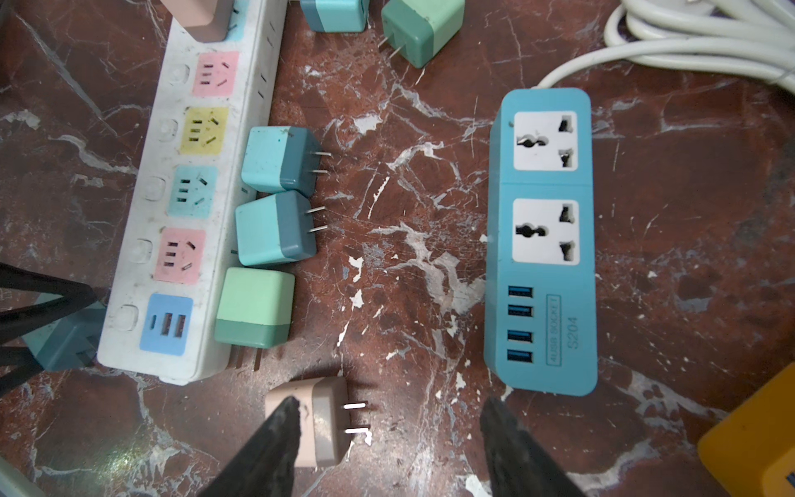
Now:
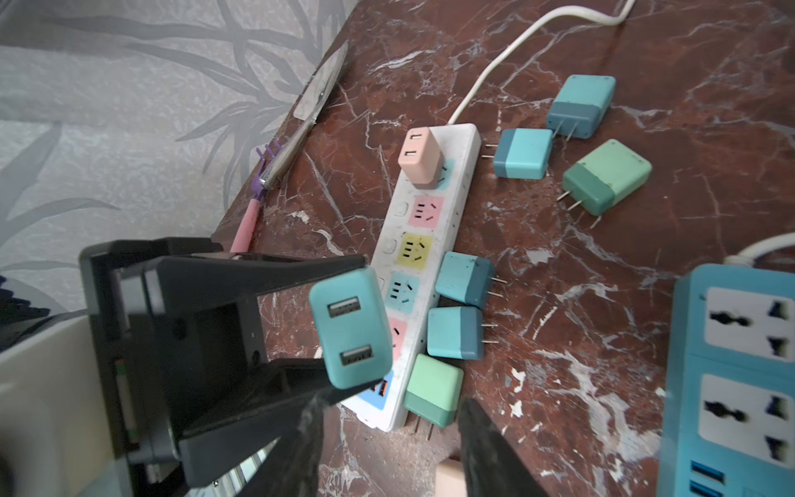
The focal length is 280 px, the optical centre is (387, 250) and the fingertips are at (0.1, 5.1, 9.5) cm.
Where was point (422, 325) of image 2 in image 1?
[228, 229]
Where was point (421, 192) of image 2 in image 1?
[206, 47]
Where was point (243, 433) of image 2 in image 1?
out of view
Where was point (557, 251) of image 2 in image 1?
[385, 115]
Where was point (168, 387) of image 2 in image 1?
out of view
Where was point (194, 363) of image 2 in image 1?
out of view
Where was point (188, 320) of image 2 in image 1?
out of view
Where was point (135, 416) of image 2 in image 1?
out of view
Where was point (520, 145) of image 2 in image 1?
out of view
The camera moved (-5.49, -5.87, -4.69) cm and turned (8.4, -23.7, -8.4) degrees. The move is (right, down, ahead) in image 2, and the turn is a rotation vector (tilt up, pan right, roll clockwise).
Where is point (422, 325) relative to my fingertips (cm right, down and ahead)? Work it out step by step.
Match in image 1: (228, 229)
Lens distortion: small, but non-square pixels can throw off triangulation
Depth: about 26.6 cm
Right of the camera: about 3.3 cm
Down from the camera: about 6.6 cm
From the fingertips = (right, down, depth) - fingertips = (3.3, 6.6, 26.6) - (0.1, 5.1, 9.5) = (3.2, 1.5, 17.1) cm
If I closed now, would that point be between the fingertips? no
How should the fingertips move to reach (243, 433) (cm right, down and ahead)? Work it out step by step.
Match in image 1: out of view, so can't triangulate
Depth: about 11.0 cm
Right of the camera: about -5.7 cm
Down from the camera: about 6.7 cm
From the fingertips = (right, down, depth) - fingertips = (-5.7, 6.7, 11.0) - (0.1, 5.1, 9.5) = (-5.8, 1.6, 1.5) cm
If I closed now, would that point be between the fingertips? no
